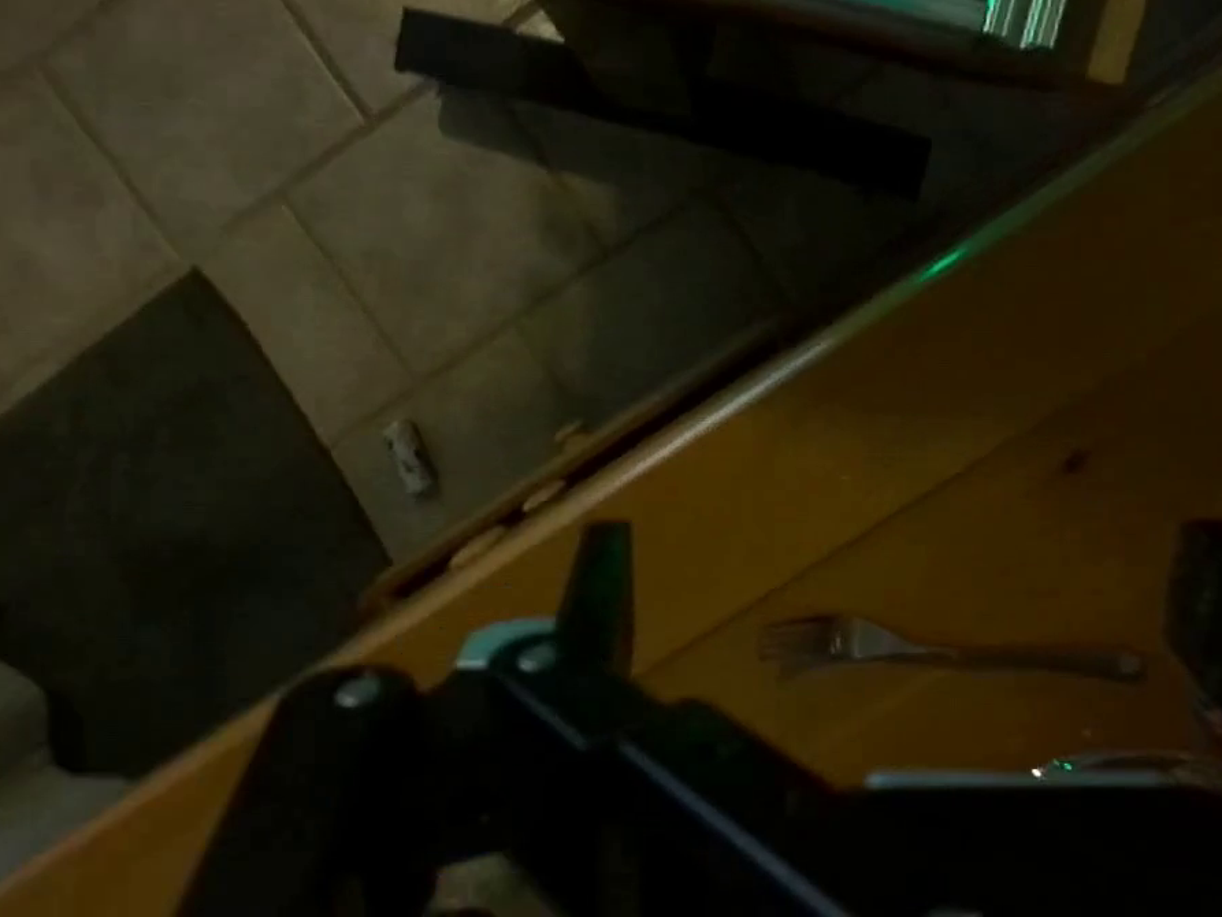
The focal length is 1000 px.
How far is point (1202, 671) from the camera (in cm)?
15.0
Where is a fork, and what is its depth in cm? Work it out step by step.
Pixel: (877, 641)
Edges: (760, 642), (1128, 651)
Apparent size = √((1128 − 760)² + (651 − 642)²) = 368 px
True size ≈ 16.9 cm
Distance = focal length × true size ÷ apparent size = 1000 × 16.9 ÷ 368 = 45.9 cm
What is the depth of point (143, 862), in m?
0.495
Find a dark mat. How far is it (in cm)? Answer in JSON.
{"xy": [134, 519], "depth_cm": 144.1}
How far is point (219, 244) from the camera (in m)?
1.425
